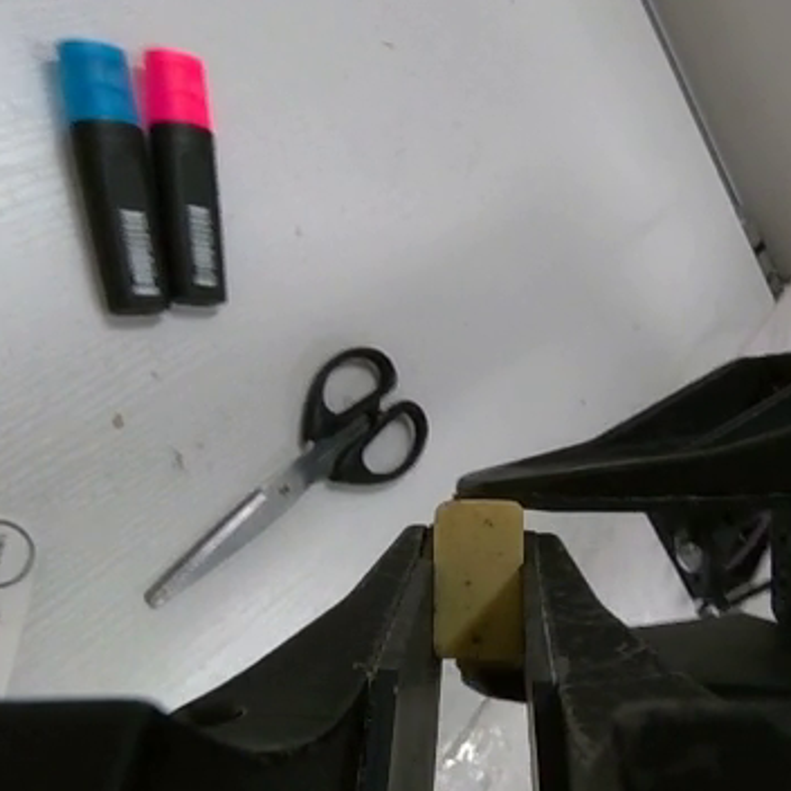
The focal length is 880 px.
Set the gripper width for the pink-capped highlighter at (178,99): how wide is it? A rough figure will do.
23 mm
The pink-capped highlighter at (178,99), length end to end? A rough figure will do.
105 mm
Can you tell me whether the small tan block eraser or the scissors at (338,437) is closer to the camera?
the small tan block eraser
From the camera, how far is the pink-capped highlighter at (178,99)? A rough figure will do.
354 mm
